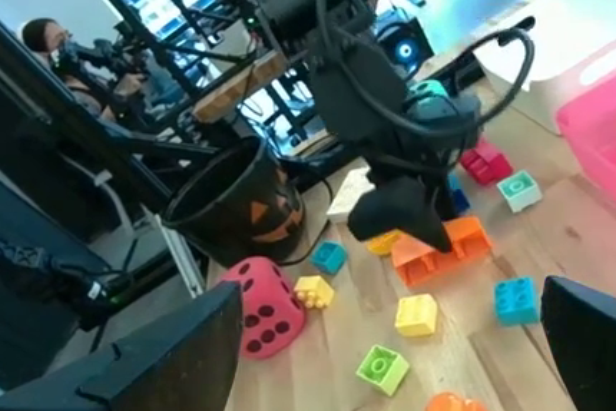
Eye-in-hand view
If one arm comes in from the left edge of the photo and another from the right, which arm is farther from the orange block near [420, 264], left or right?
left

Turn the picture a quarter turn clockwise: would the red block near [272, 310] be above or below the yellow block near [416, 314]?
above

To nest the red block near [272, 310] onto the orange block near [420, 264], which horizontal direction must the red block near [272, 310] move as the camera sees it: left or right?
right

